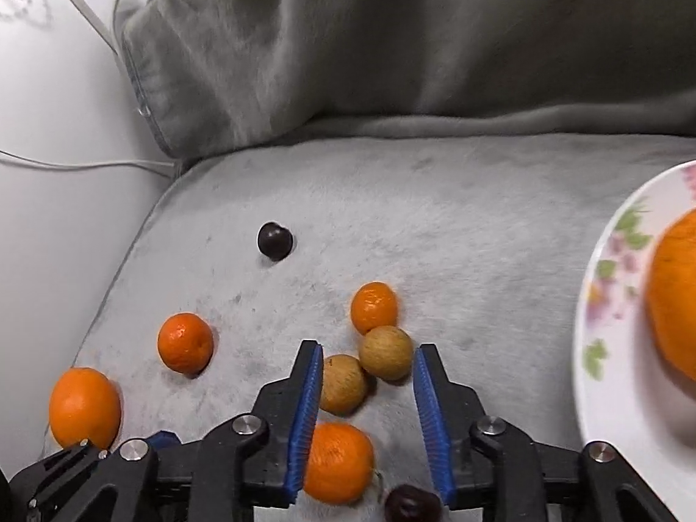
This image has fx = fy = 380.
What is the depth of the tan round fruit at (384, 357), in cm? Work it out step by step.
Actual size ≈ 2.4 cm
Edges: (381, 378), (390, 326)
Size in the image = √((390 - 381)² + (378 - 326)²) = 53 px
Depth = focal length · actual size / size in the image = 380 · 2.4 / 53 = 17.2 cm
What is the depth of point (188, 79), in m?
0.311
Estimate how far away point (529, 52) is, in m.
0.176
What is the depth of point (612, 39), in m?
0.142
